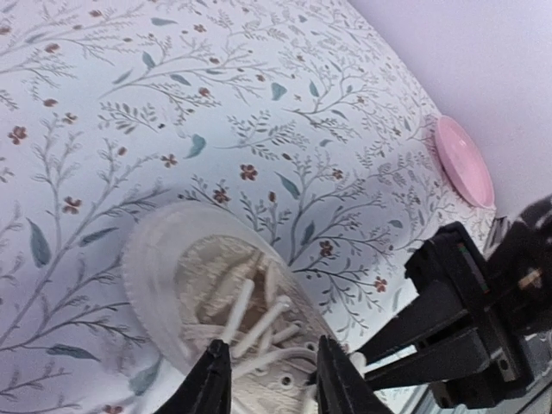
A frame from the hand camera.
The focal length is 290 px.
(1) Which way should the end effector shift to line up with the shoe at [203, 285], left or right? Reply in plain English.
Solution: From the hand's current position, the shoe at [203, 285] is to the left.
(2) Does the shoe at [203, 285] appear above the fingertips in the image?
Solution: Yes.
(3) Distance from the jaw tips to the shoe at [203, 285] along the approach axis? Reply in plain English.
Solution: Along the tool axis, the shoe at [203, 285] sits beyond the tool tip by 0.053m.
